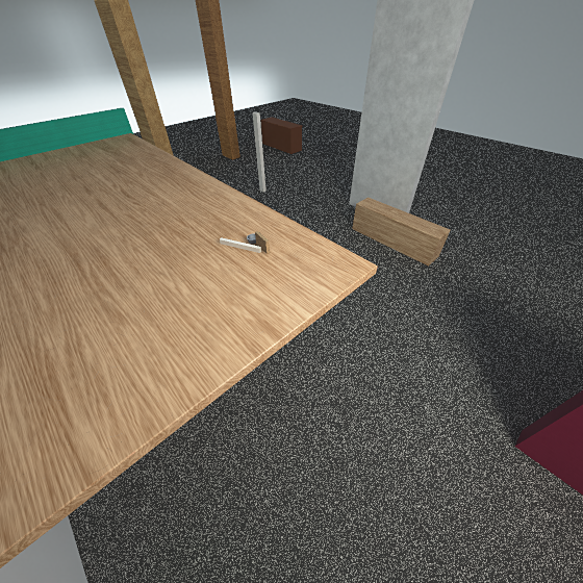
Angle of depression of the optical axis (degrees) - 45°
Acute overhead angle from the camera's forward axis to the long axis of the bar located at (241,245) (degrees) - 68°
